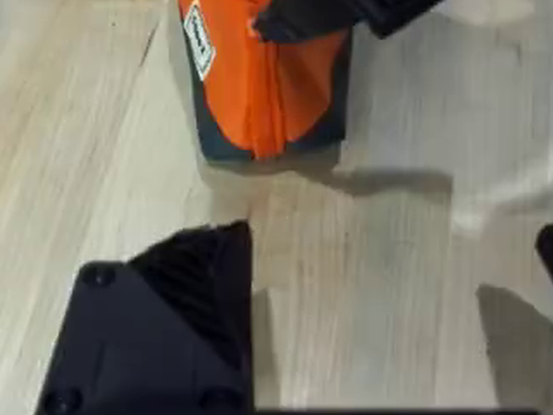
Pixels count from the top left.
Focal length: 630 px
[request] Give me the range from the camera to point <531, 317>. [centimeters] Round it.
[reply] It's about 29cm away.
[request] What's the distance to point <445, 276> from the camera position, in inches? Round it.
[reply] Looks like 12in.
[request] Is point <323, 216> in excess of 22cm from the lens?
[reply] yes
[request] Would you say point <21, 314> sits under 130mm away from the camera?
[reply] no
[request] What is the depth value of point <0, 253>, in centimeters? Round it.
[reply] Point <0, 253> sits about 33cm away.
